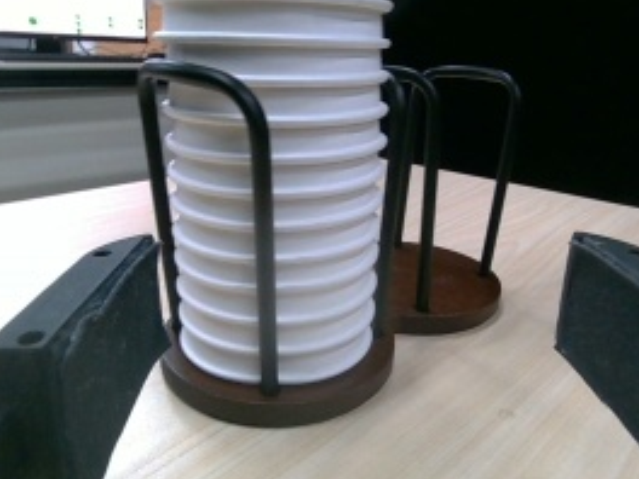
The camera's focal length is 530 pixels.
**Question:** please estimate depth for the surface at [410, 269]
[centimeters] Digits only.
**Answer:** 32.1

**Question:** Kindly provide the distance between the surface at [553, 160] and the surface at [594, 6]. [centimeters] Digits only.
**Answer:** 25.6

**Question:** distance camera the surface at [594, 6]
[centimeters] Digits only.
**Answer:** 83.5

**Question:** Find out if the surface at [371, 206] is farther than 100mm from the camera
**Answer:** Yes.

